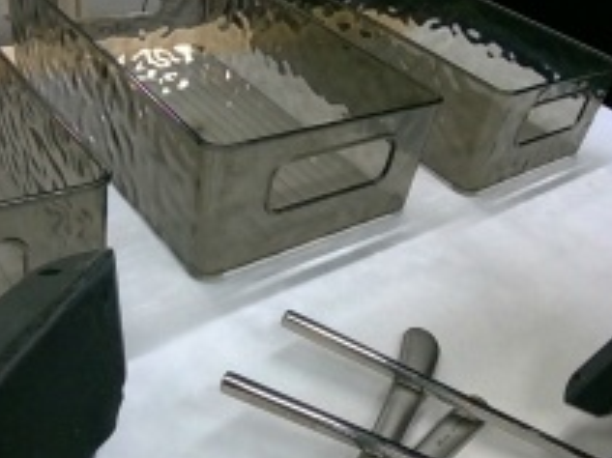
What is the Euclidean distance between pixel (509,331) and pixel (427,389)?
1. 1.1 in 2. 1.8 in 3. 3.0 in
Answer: 3. 3.0 in
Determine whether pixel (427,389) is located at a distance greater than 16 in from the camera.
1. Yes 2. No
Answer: 2. No
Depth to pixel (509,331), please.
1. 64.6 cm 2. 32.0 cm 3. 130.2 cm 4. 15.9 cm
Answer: 2. 32.0 cm
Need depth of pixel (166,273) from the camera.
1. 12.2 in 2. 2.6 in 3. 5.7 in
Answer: 1. 12.2 in
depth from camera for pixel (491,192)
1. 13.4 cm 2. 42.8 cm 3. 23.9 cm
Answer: 2. 42.8 cm
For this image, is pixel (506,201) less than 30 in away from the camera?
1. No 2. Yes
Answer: 2. Yes
